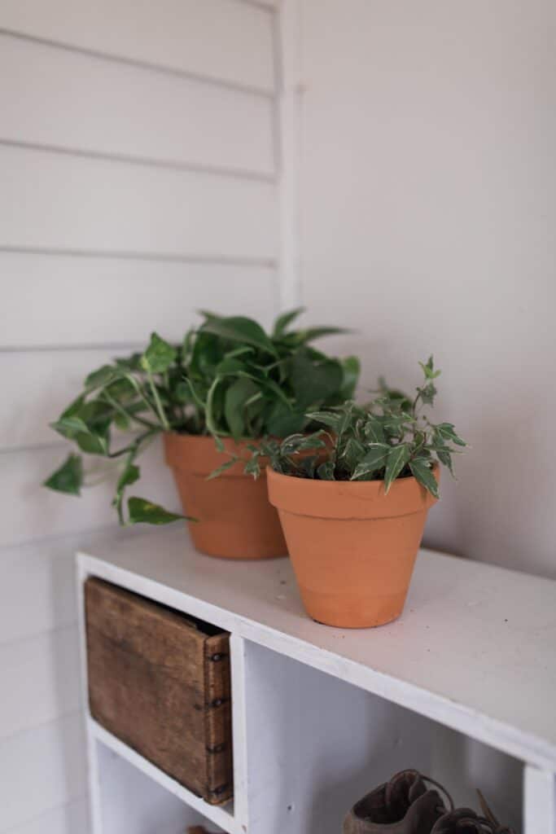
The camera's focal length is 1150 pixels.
Looking at the terracotta pot located at 352,545 and pixel 447,541, the one further back is pixel 447,541.
As the crow flies, the pothos plant located at 200,397 to pixel 461,238 is 0.35 metres.
Of the pothos plant located at 200,397 and the pot rim located at 348,496, the more remote from the camera is the pothos plant.
The picture puts the weathered wood box at a depth of 1.19 metres.
